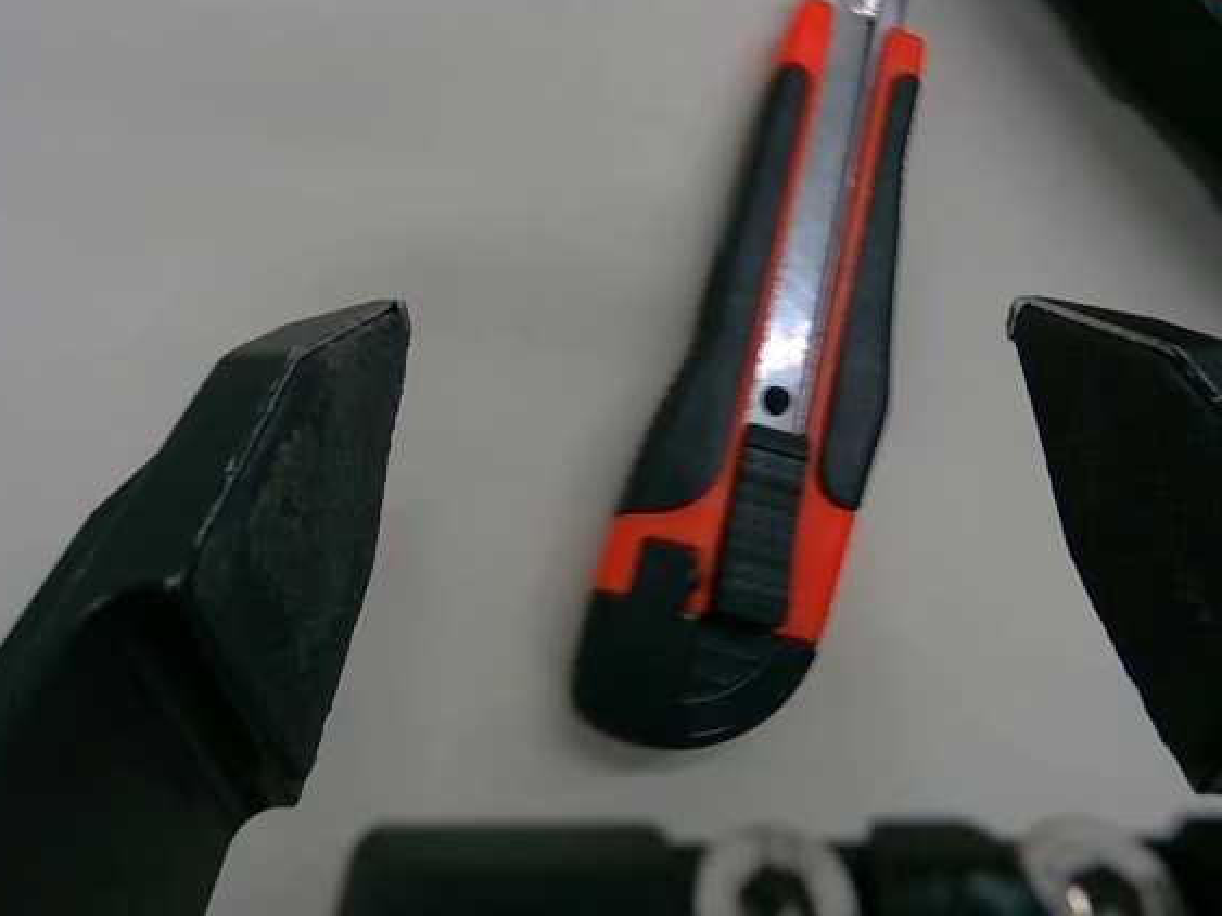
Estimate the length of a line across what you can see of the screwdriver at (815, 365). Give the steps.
True size ≈ 3.4 cm
Opposite edges: (695, 330), (886, 386)
Size in the image = sqrt((886 - 695)^2 + (386 - 330)^2) = 199 px
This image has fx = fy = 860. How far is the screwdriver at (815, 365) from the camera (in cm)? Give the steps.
Depth = focal length * true size / size in the image = 860 * 3.4 / 199 = 14.7 cm
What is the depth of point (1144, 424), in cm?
7.2
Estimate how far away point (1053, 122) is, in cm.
16.8
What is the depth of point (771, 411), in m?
0.143
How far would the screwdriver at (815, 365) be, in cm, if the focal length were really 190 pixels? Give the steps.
Depth = focal length * true size / size in the image = 190 * 3.4 / 199 = 3.2 cm
